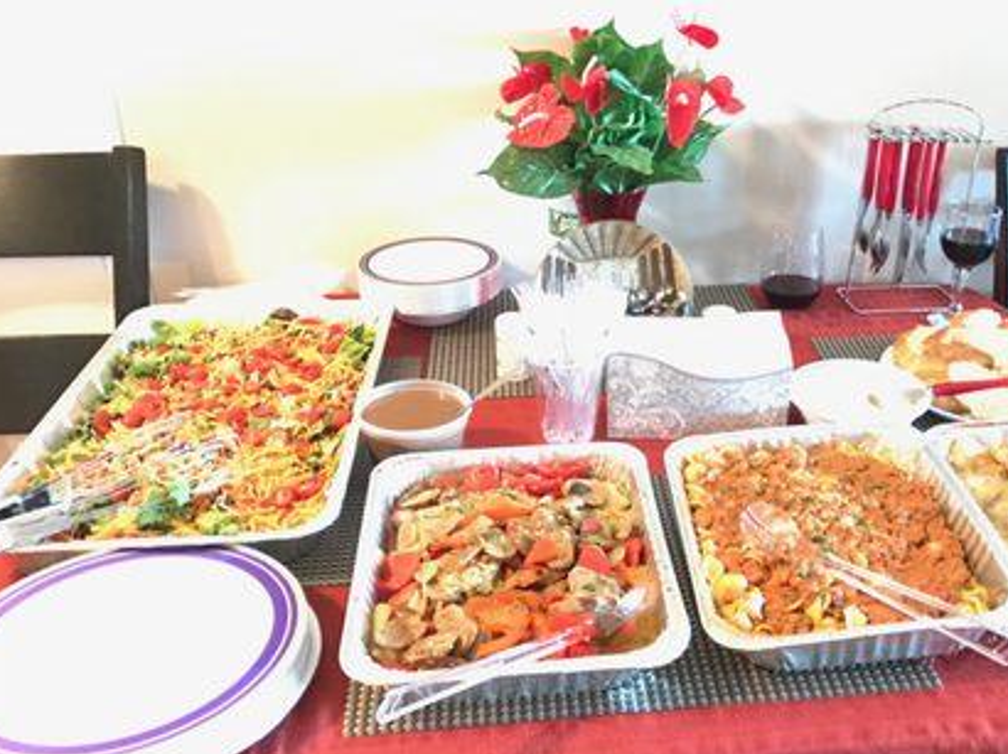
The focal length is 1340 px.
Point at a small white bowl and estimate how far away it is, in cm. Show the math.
Position in the image: (859, 394)
Endpoints: (792, 386), (930, 399)
Size in the image = sqrt((930 - 792)**2 + (399 - 386)**2) = 139 px
Physical size ~ 14.4 cm
Depth = focal length * physical size / size in the image = 1340 * 14.4 / 139 = 138.8 cm
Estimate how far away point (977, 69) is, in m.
1.73
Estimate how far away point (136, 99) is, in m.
1.61
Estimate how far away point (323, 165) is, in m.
1.69
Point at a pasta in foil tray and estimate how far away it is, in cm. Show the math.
Position in the image: (827, 519)
Endpoints: (692, 514), (964, 556)
Size in the image = sqrt((964 - 692)**2 + (556 - 514)**2) = 275 px
Physical size ~ 24.1 cm
Depth = focal length * physical size / size in the image = 1340 * 24.1 / 275 = 117.4 cm
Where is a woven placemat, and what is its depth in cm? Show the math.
Position in the image: (652, 688)
Endpoints: (347, 713), (923, 659)
Size in the image = sqrt((923 - 347)**2 + (713 - 659)**2) = 579 px
Physical size ~ 45.9 cm
Depth = focal length * physical size / size in the image = 1340 * 45.9 / 579 = 106.2 cm
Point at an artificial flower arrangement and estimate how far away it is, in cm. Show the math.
Position in the image: (608, 119)
Endpoints: (488, 168), (731, 87)
Size in the image = sqrt((731 - 488)**2 + (168 - 87)**2) = 256 px
Physical size ~ 28.6 cm
Depth = focal length * physical size / size in the image = 1340 * 28.6 / 256 = 149.7 cm
